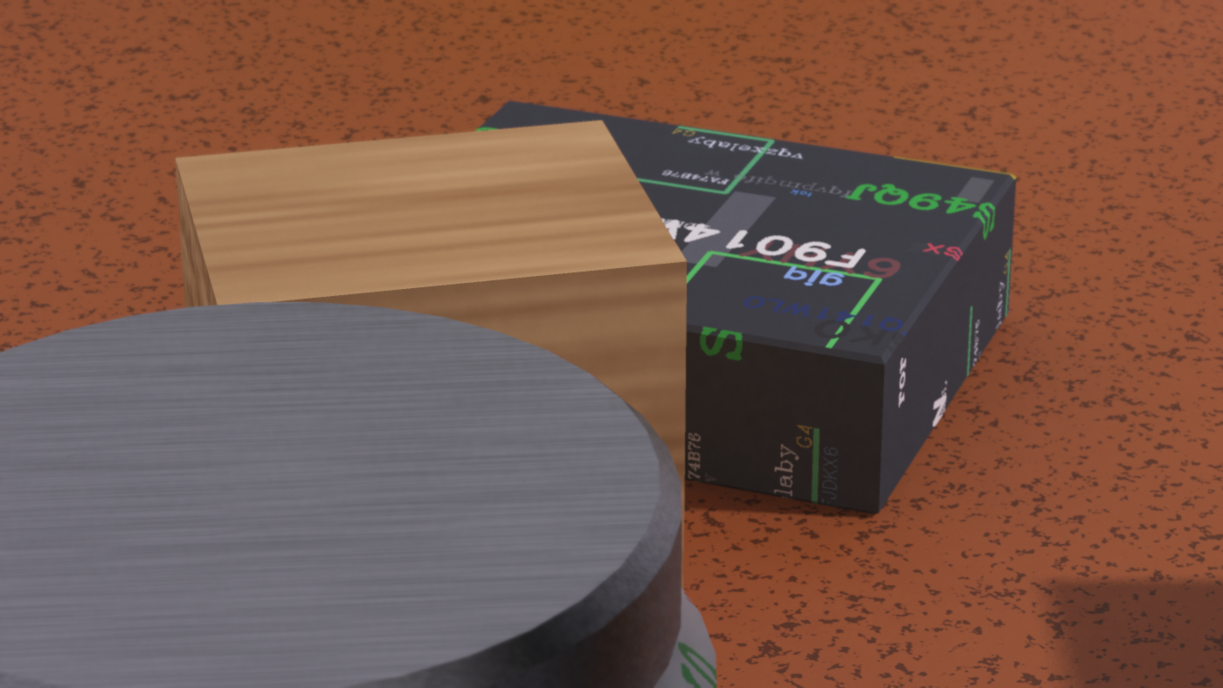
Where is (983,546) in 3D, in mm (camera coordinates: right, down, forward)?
(53, 29, 468)

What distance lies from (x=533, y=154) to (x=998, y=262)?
4.28 inches

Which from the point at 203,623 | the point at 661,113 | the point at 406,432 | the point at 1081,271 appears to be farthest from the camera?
the point at 661,113

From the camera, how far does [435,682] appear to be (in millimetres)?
259

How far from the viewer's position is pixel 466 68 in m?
0.635

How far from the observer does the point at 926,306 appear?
1.581 ft

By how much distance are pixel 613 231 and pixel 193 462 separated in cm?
13.7

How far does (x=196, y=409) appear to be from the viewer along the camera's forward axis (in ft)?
0.981

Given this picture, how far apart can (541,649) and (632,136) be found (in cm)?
28.0

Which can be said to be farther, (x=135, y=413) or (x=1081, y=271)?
(x=1081, y=271)

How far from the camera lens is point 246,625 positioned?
0.869 feet

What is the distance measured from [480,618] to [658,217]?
163 millimetres

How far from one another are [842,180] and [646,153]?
3.3cm

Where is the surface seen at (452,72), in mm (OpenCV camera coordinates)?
(-31, -53, 634)

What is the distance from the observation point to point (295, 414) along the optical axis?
0.298 m

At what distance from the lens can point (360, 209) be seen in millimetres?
426

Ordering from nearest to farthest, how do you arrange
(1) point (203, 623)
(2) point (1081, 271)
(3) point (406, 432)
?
1. (1) point (203, 623)
2. (3) point (406, 432)
3. (2) point (1081, 271)

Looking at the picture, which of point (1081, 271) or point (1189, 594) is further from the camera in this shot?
point (1081, 271)

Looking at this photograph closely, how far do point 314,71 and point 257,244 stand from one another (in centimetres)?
22.2

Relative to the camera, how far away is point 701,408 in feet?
1.570

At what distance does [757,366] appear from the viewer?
0.472m

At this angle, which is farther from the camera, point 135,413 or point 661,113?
point 661,113

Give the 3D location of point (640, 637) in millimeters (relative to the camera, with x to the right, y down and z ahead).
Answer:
(2, 25, 275)
